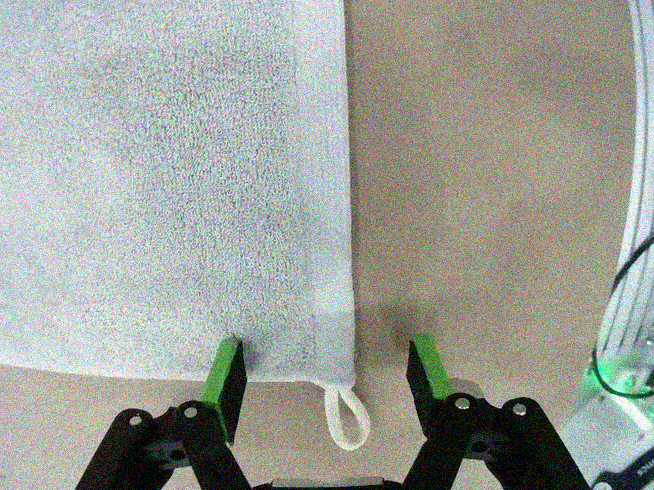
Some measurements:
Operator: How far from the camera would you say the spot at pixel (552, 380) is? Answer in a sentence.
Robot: It's 0.165 m away.
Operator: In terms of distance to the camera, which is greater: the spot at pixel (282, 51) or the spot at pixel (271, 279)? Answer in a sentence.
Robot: The spot at pixel (271, 279) is the farther one.
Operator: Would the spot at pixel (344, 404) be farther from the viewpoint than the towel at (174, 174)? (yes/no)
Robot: Yes
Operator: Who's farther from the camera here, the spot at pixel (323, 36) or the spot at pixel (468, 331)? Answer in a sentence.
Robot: It would be the spot at pixel (468, 331).
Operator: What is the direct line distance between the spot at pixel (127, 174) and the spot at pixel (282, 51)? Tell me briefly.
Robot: 0.074 m
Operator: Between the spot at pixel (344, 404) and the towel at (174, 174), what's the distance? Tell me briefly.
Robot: 0.127 m or so.
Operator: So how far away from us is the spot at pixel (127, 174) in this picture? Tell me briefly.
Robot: 0.127 m or so.
